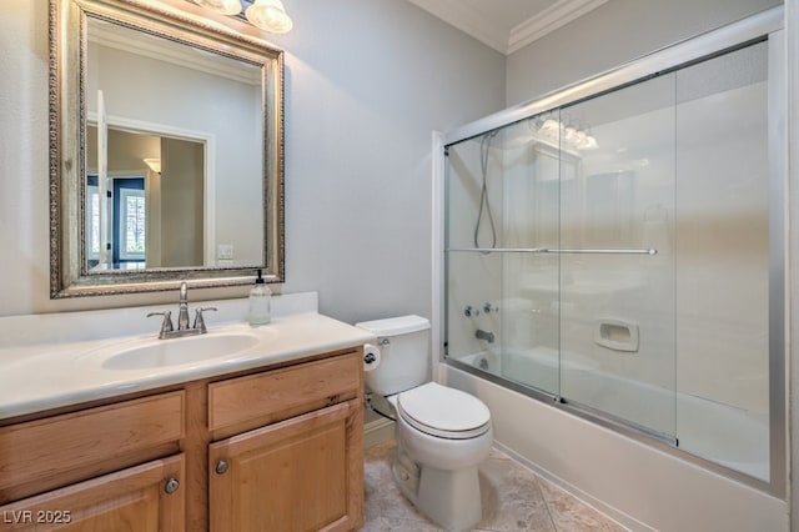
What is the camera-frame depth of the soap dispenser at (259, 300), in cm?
146.7
